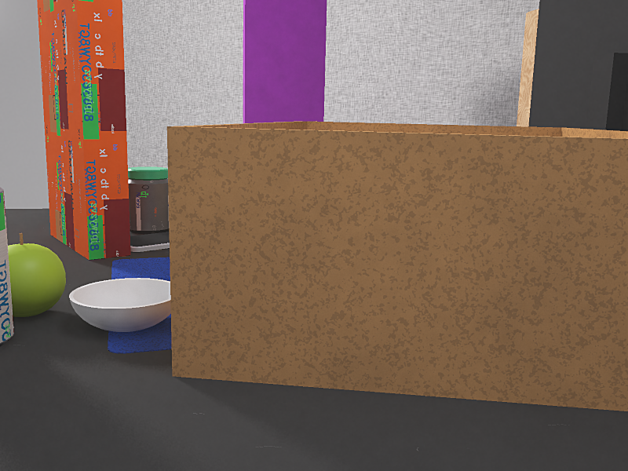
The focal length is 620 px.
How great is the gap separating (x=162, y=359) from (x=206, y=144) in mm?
167

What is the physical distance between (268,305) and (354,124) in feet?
1.976

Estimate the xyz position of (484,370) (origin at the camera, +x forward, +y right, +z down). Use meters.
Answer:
(0.398, 0.110, 0.087)

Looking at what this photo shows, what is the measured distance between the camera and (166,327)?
20.52 inches

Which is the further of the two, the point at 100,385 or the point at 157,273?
the point at 157,273

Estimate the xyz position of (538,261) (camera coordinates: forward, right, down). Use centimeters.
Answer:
(38.1, 13.8, 1.6)

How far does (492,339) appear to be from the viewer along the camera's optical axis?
15.51 inches

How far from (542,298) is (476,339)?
4.8 cm

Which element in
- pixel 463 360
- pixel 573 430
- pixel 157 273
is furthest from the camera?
pixel 157 273

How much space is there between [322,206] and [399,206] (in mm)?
49

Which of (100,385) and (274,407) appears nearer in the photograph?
(274,407)

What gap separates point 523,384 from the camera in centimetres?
39.7

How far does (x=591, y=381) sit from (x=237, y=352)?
9.01 inches

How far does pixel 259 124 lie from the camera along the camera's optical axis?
627 mm

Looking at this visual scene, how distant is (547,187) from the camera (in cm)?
37.2

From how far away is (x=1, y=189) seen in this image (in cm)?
46.4

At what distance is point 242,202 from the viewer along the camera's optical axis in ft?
1.306

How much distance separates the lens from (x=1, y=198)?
0.461 metres

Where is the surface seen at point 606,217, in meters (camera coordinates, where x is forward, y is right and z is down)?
(0.371, 0.175, -0.011)

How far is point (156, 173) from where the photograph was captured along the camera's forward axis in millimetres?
907

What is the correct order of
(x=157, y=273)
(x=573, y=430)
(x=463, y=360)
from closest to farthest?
(x=573, y=430), (x=463, y=360), (x=157, y=273)

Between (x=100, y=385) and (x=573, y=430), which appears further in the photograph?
(x=100, y=385)

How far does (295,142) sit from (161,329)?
222 mm
